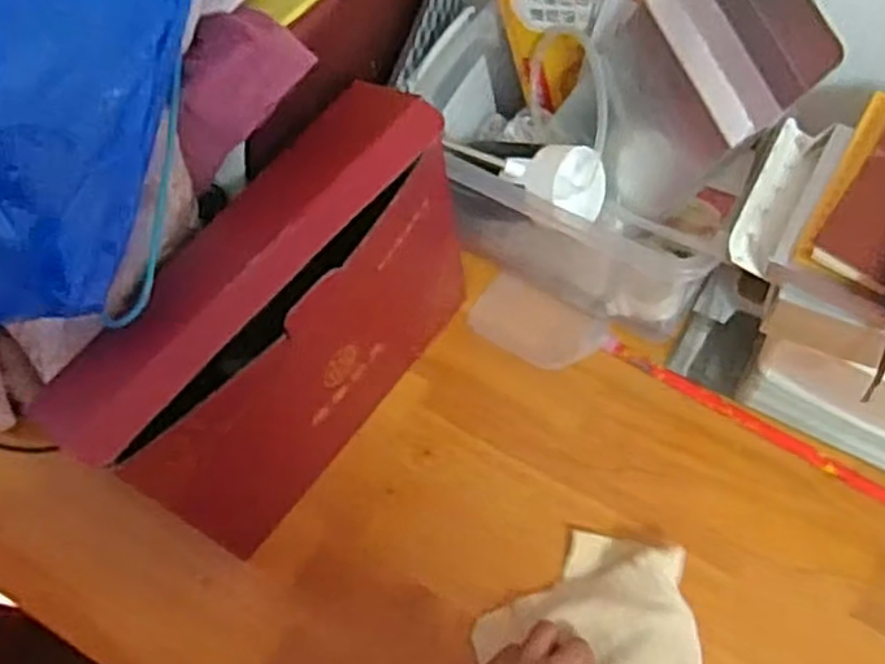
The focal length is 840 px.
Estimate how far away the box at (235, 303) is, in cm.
62.0
